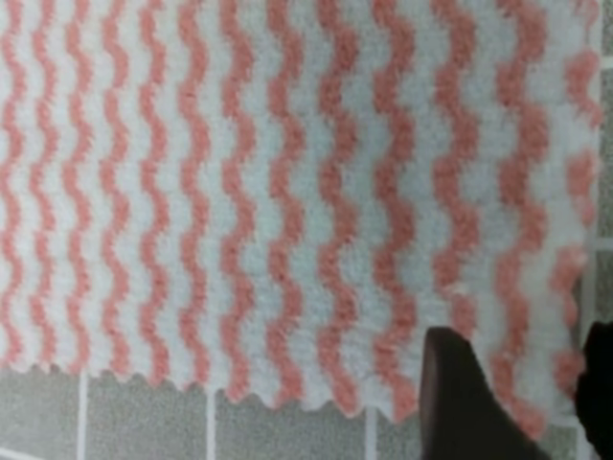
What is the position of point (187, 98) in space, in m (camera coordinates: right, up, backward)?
(-0.031, 0.042, -0.166)

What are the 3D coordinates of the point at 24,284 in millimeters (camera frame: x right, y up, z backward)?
(-89, -12, -192)

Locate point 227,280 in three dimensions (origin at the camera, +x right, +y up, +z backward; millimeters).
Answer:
(-19, -9, -161)

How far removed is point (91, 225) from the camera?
180 mm

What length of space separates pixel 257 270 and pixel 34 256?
8.1 cm

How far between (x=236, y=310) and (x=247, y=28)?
76mm

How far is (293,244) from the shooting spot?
152mm

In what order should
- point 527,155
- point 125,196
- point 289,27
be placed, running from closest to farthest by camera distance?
point 527,155 < point 289,27 < point 125,196

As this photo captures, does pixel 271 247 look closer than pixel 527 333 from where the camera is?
No

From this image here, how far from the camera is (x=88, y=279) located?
181mm

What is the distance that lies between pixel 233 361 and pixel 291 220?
0.042 m

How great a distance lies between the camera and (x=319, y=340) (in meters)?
0.149

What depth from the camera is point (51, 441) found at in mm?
189

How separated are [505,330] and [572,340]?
0.046ft

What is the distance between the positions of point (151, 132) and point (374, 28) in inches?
2.75

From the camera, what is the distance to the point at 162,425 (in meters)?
0.171

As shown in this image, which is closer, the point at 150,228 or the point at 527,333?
the point at 527,333

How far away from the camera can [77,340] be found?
18.3 cm

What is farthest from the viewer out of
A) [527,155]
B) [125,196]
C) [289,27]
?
[125,196]

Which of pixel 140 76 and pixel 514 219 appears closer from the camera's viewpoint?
pixel 514 219

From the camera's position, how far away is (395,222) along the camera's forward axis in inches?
5.55

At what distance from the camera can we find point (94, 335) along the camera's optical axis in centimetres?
18.1
